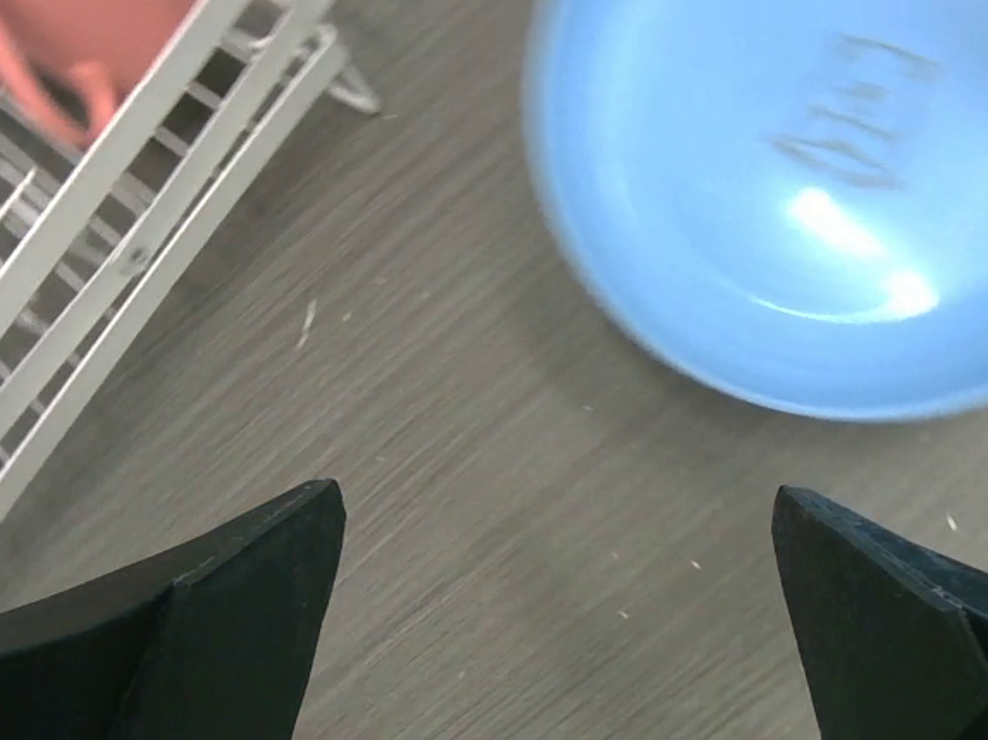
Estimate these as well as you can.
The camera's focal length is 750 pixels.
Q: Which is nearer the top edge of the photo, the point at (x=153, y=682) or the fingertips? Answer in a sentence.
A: The fingertips are nearer the top of the photo than the point at (x=153, y=682).
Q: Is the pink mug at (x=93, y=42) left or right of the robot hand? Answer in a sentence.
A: To line up with the pink mug at (x=93, y=42), the gripper must shift left.
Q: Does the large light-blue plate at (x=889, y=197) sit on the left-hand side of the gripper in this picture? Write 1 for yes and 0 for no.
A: 0
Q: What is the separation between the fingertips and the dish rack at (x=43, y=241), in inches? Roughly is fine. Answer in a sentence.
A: From the fingertips, the distance to the dish rack at (x=43, y=241) comes to 9 in.
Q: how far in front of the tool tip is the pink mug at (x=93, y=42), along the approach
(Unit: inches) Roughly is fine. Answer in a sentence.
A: Along the tool axis, the pink mug at (x=93, y=42) sits beyond the tool tip by 10 in.
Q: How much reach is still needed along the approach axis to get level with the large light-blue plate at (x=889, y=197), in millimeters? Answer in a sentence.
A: Along the tool axis, the large light-blue plate at (x=889, y=197) sits beyond the tool tip by 118 mm.
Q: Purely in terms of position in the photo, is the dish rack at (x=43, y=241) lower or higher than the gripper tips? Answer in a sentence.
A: The dish rack at (x=43, y=241) is higher in the photo.
